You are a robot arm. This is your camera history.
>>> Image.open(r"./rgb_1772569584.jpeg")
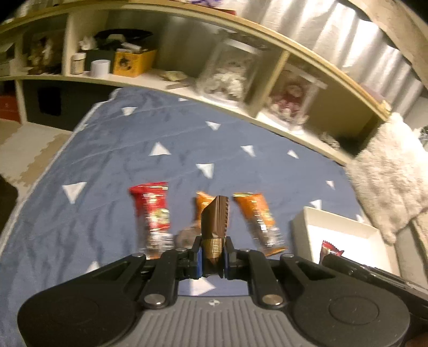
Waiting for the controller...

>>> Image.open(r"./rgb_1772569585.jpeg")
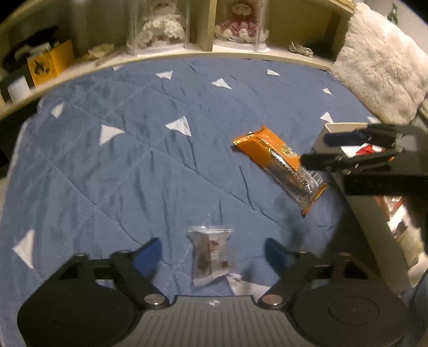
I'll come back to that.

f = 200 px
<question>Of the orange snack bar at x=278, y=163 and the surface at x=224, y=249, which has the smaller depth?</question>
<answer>surface at x=224, y=249</answer>
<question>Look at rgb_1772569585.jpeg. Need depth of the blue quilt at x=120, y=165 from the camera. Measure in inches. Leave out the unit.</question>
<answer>8.6</answer>
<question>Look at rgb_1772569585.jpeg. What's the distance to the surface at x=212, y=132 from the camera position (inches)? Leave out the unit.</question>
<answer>10.5</answer>
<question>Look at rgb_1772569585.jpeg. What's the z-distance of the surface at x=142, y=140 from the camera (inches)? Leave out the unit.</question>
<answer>9.6</answer>
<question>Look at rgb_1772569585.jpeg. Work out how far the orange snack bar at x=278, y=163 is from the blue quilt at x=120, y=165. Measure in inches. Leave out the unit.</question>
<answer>7.6</answer>
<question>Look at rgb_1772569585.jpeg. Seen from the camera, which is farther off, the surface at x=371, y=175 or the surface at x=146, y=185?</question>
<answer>surface at x=146, y=185</answer>
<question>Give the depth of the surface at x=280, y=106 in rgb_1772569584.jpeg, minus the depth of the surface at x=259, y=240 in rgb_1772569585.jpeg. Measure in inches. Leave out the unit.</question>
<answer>16.3</answer>
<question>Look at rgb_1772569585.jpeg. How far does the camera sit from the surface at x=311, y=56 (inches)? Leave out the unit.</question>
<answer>21.2</answer>
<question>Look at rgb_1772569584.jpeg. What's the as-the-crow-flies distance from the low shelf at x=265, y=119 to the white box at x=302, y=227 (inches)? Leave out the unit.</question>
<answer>16.4</answer>
